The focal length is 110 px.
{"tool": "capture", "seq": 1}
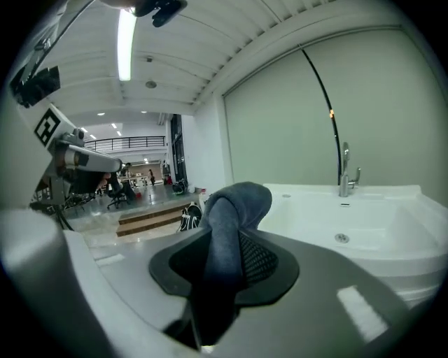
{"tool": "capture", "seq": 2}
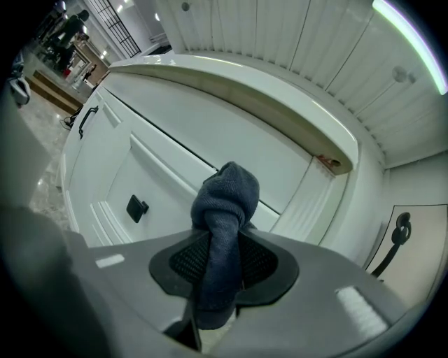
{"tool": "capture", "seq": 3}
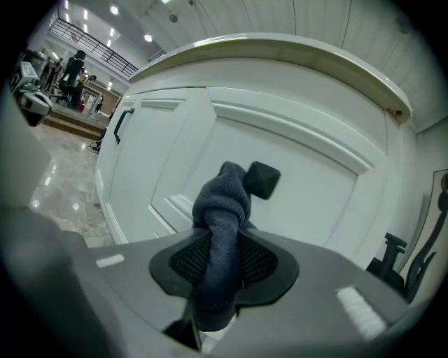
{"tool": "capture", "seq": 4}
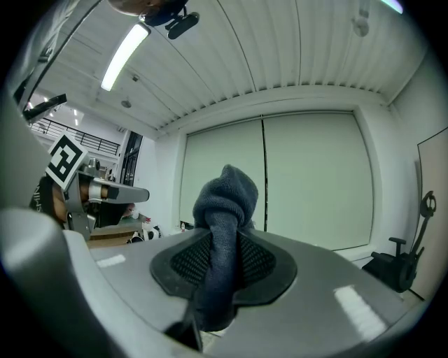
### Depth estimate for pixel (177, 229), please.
6.2 feet

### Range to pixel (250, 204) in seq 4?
0.3 feet

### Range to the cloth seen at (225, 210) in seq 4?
0.3 feet

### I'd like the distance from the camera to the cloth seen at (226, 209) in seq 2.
0.3 feet

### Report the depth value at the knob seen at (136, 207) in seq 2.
0.4 feet

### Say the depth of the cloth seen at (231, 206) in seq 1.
0.3 feet

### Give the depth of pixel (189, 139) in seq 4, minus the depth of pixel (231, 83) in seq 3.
7.0 feet

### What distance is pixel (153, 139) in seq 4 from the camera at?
8.3 feet

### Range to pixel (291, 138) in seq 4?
4.4 feet

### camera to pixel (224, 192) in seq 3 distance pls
0.3 feet

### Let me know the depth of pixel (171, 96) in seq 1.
6.3 feet

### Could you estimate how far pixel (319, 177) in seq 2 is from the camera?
0.3 feet

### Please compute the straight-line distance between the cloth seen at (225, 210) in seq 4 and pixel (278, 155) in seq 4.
5.0 feet

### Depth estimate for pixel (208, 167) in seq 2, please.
0.4 feet

